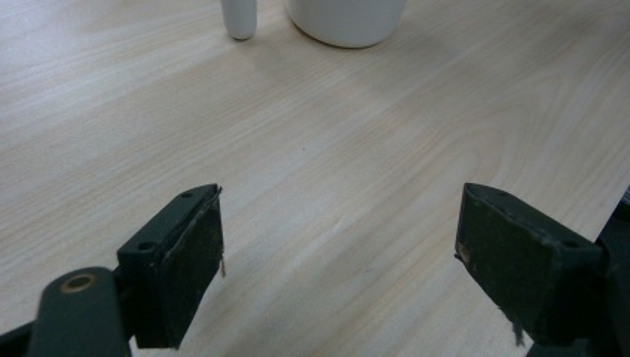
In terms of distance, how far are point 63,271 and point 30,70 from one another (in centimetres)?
10.4

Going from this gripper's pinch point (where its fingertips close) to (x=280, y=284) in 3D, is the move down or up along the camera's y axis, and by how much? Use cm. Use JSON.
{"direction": "down", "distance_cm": 3.1}

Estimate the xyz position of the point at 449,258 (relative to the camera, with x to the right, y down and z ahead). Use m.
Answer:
(0.055, 0.032, 0.131)

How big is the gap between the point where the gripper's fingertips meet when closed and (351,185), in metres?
0.030

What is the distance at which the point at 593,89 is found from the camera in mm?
204

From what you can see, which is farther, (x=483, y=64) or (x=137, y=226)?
(x=483, y=64)

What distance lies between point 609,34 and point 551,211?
189 mm

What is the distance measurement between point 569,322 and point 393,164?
0.096 metres

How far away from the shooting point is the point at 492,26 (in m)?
0.227

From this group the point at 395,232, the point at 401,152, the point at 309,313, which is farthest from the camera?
the point at 401,152

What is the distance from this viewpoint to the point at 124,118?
14.4 centimetres

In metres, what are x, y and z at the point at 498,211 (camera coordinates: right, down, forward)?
(0.044, 0.008, 0.077)

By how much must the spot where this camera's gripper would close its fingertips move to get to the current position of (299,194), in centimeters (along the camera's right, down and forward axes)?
(-1.6, -0.1, 2.4)

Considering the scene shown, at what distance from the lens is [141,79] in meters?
0.157

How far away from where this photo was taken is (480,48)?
0.211m

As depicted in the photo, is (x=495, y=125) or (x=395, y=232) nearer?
(x=395, y=232)

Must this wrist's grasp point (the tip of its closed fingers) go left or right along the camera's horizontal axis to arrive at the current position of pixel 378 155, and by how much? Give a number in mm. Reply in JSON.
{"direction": "right", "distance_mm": 20}

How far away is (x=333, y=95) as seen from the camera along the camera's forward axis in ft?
0.556

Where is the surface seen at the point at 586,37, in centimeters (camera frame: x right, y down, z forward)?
(19.9, -10.4, 23.6)

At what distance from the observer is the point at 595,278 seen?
0.060m

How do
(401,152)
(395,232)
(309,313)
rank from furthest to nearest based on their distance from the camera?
(401,152)
(395,232)
(309,313)

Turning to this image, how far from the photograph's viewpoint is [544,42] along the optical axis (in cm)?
22.5

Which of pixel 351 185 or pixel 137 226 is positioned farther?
pixel 351 185

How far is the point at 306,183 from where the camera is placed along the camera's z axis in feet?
0.460

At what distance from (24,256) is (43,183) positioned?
29mm

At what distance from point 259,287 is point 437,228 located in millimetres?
78

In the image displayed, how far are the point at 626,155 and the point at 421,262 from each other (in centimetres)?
14.6
